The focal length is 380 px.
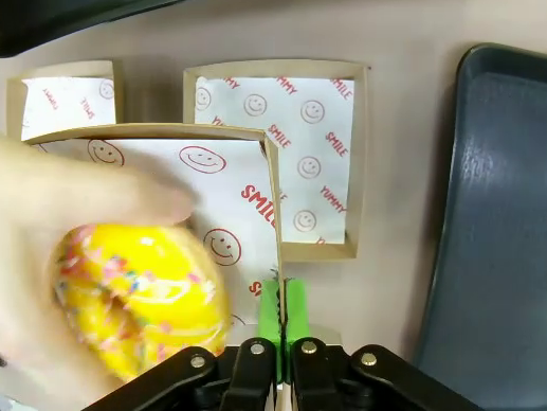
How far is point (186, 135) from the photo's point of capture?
13.6 centimetres

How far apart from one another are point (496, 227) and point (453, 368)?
0.147m

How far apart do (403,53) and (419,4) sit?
0.043 m

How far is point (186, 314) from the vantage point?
0.511ft

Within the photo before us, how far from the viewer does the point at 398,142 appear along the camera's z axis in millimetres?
286

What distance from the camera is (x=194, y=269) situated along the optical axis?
0.485ft

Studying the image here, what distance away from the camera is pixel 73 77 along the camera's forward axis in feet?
1.008

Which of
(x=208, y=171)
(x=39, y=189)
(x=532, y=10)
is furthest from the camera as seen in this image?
(x=532, y=10)

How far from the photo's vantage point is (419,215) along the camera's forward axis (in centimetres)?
29.8

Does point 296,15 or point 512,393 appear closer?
point 296,15

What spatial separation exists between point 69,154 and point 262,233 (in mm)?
88

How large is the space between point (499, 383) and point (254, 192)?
0.359m

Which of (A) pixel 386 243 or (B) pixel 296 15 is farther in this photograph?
(A) pixel 386 243

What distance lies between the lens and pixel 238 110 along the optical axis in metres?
0.295

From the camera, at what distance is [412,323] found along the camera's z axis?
32.4 cm

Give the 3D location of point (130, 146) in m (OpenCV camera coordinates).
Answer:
(-0.054, -0.022, 0.138)

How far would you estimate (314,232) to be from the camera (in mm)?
311

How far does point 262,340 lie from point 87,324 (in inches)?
3.75

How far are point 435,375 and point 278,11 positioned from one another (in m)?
0.358

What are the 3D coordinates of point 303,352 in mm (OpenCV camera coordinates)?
(8, 40, 100)

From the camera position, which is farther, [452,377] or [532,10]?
[452,377]

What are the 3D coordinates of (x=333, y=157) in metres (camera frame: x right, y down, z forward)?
(0.047, -0.037, 0.294)

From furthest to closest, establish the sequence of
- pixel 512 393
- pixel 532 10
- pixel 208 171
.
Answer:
1. pixel 512 393
2. pixel 532 10
3. pixel 208 171
